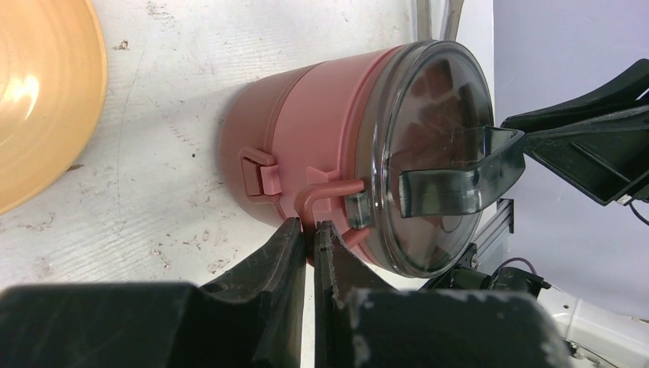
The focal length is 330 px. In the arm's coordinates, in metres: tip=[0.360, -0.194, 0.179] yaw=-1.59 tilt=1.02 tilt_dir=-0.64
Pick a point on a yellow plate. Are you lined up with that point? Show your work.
Yellow plate: at (53, 47)
Spot straight below the gripper: (177, 189)
Gap right in the image ≈ -0.075 m
Gap up in the image ≈ 0.096 m
Image right, in the arm's axes = (cos(yaw), sin(yaw)) = (cos(-1.59), sin(-1.59)) = (-0.019, -1.000)
Image up, in the arm's axes = (-sin(yaw), cos(yaw)) = (1.000, -0.019)
Move = gap right × image right + gap up × image up = -0.075 × (-0.019, -1.000) + 0.096 × (1.000, -0.019) = (0.097, 0.073) m
New position = tip + move = (0.360, -0.194) + (0.097, 0.073) = (0.457, -0.121) m
Length of the move = √(0.097² + 0.073²) = 0.121 m
Lined up (within 0.02 m)? 0.121 ≥ 0.02, so no
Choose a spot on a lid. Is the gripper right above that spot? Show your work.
Lid: at (428, 105)
Spot straight below the gripper: (177, 189)
Gap right in the image ≈ 0.075 m
Gap up in the image ≈ 0.058 m
Image right, in the arm's axes = (cos(yaw), sin(yaw)) = (cos(-1.59), sin(-1.59)) = (-0.019, -1.000)
Image up, in the arm's axes = (-sin(yaw), cos(yaw)) = (1.000, -0.019)
Move = gap right × image right + gap up × image up = 0.075 × (-0.019, -1.000) + 0.058 × (1.000, -0.019) = (0.057, -0.076) m
New position = tip + move = (0.360, -0.194) + (0.057, -0.076) = (0.417, -0.270) m
Length of the move = √(0.057² + (-0.076)²) = 0.095 m
Lined up (within 0.02 m)? 0.095 ≥ 0.02, so no
